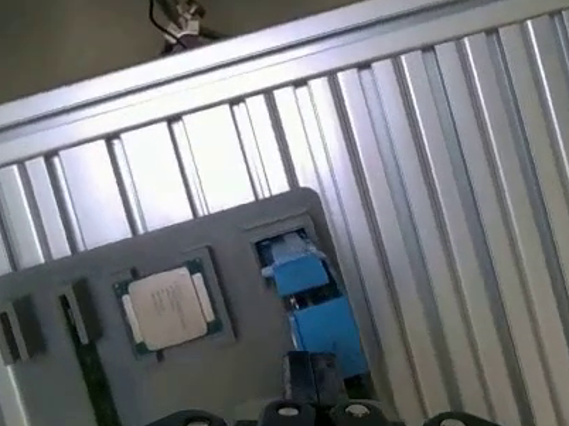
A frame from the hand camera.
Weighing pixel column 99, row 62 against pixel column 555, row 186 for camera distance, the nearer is pixel column 555, row 186.
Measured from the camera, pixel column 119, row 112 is 333 mm away.
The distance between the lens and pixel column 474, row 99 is 339 mm.
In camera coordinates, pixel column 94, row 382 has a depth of 323 mm.
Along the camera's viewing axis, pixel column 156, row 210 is 335 mm out.
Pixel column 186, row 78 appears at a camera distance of 334 mm.
